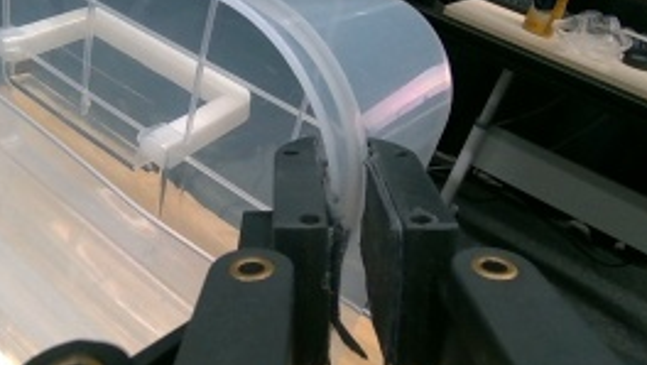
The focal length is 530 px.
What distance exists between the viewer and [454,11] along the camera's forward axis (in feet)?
3.544

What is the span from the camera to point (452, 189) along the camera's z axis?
1675 mm

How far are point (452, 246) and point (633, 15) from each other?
4.899 ft

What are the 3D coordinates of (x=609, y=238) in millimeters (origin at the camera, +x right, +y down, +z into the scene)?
(951, 185, 1839)

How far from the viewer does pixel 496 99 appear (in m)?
1.502

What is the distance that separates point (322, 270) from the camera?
0.082 m

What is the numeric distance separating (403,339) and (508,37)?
1027mm

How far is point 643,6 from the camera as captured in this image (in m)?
1.290

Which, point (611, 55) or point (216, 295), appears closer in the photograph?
point (216, 295)

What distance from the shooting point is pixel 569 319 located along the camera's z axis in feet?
0.211

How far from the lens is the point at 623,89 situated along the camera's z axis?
2.980 feet

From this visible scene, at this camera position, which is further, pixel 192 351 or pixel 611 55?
pixel 611 55

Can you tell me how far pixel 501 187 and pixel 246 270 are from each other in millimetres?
2030

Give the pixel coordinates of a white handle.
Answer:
[158,55]

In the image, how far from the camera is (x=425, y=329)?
0.083 meters

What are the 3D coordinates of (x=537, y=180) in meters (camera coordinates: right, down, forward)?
(0.612, -0.009, 1.558)

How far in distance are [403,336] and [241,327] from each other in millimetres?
31
